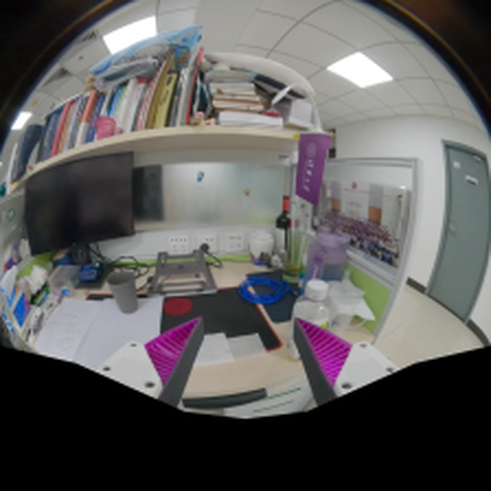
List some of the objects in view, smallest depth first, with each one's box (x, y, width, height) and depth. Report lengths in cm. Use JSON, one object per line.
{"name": "clear plastic bottle", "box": [287, 281, 42, 78], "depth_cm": 29.2}
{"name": "white paper sheet", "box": [75, 298, 87, 72], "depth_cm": 35.8}
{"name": "white paper sheet", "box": [195, 333, 40, 33], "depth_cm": 36.5}
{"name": "white paper sheet", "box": [228, 333, 37, 26], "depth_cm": 38.6}
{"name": "book", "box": [153, 72, 25, 55], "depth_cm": 40.6}
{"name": "purple pennant flag", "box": [296, 134, 35, 72], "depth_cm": 44.8}
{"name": "gray cup", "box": [107, 272, 31, 41], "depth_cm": 45.3}
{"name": "black desk mat", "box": [88, 287, 193, 64], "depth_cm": 49.7}
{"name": "black desk mat", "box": [248, 270, 50, 52], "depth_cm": 50.3}
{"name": "red round coaster", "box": [164, 298, 29, 18], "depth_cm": 50.7}
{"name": "blue cable coil", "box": [239, 276, 59, 29], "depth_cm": 61.2}
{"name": "dark wine bottle", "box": [274, 195, 18, 57], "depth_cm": 75.8}

